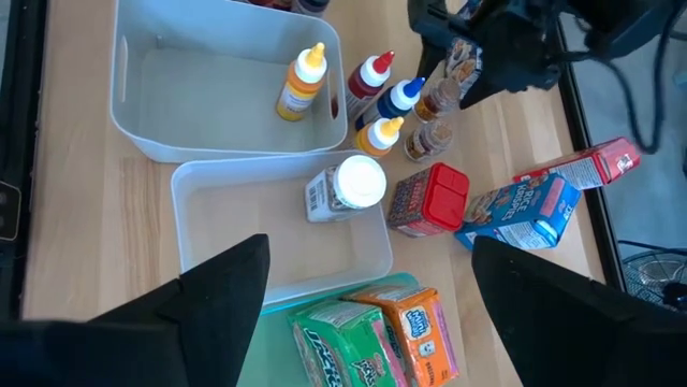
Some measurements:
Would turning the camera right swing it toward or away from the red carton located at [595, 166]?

Toward

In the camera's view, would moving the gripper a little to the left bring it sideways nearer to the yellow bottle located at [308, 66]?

Yes

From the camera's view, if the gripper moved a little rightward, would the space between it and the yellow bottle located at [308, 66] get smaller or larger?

Larger

